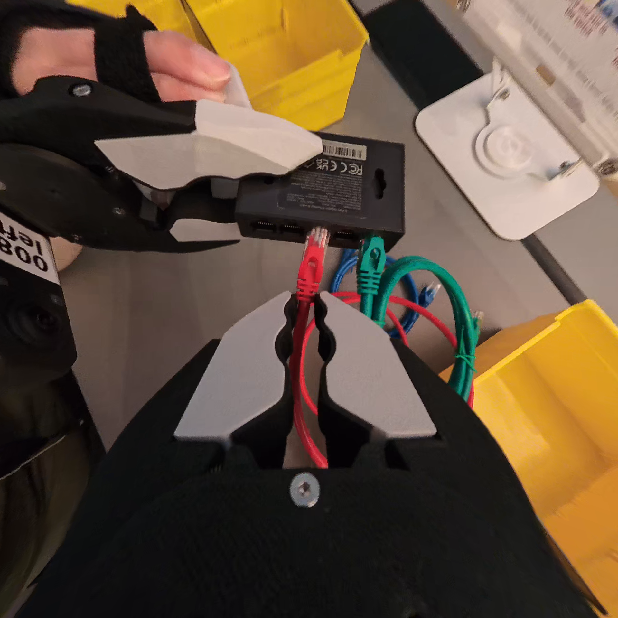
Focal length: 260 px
Q1. What distance is the grey table seen at 167,317 from the camera at?
A1. 333 millimetres

Q2. closest to cam between the spot at pixel 527,107 and the spot at pixel 373,316?
A2. The spot at pixel 373,316

Q3. Not the pixel distance, the real one: how far is the spot at pixel 527,107 from the grey table seen at 167,317?
A3. 574 millimetres

Q4. Verify: the spot at pixel 431,574 has smaller depth from the camera than the spot at pixel 106,40. Answer yes or no.
A4. Yes

Q5. Measure the spot at pixel 298,254 to the spot at pixel 297,194, straight line.
A5. 221 millimetres

Q6. What's the camera's distance to the spot at pixel 297,194?
A6. 124 millimetres

